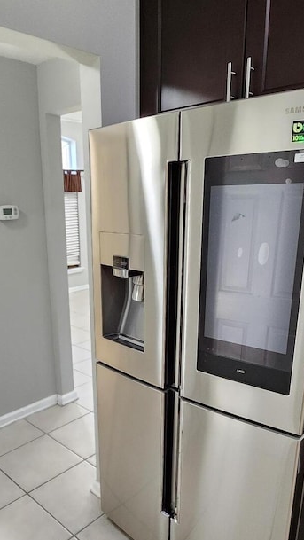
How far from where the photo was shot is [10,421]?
2.84m

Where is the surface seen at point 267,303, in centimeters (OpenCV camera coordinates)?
(35, 12, 131)

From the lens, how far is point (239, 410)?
54.0 inches

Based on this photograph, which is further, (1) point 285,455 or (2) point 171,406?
(2) point 171,406

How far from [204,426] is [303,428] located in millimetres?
350

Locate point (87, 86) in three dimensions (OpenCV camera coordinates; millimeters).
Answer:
(-300, -797, 1896)

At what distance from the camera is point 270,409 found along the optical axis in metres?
1.30

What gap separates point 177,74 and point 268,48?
0.40m

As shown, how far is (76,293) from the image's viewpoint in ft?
22.5

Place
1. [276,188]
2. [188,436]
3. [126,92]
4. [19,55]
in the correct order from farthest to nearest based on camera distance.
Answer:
1. [19,55]
2. [126,92]
3. [188,436]
4. [276,188]

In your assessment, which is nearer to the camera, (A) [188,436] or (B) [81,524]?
(A) [188,436]

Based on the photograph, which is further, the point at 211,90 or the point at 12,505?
the point at 12,505

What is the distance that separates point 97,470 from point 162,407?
839 mm

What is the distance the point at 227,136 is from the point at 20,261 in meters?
1.93

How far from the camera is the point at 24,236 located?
2.82 meters

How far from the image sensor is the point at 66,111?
2791mm

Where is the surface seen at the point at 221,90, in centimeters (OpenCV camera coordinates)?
(25, -66, 168)

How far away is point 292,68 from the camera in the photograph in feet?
4.93

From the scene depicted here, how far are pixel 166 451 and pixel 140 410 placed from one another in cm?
20

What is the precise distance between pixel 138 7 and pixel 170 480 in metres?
2.06

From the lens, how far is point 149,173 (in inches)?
58.9

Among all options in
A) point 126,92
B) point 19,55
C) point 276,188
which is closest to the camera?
point 276,188

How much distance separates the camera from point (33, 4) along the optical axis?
60.0 inches
